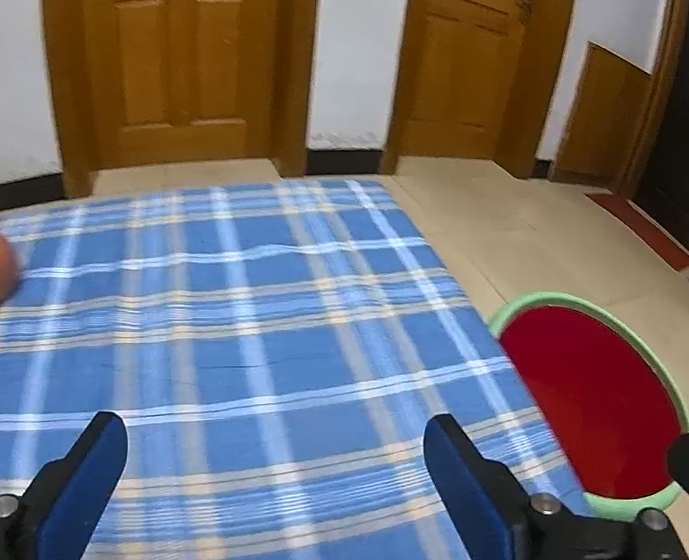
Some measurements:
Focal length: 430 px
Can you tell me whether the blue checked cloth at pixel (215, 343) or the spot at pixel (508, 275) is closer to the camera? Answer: the blue checked cloth at pixel (215, 343)
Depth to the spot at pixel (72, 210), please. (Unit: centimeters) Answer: 37.8 cm
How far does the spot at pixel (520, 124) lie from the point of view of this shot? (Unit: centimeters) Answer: 211.4 cm
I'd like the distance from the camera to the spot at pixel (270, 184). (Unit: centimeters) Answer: 45.6 cm
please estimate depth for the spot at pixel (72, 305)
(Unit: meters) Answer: 0.277 m
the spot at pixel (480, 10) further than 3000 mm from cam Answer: nope
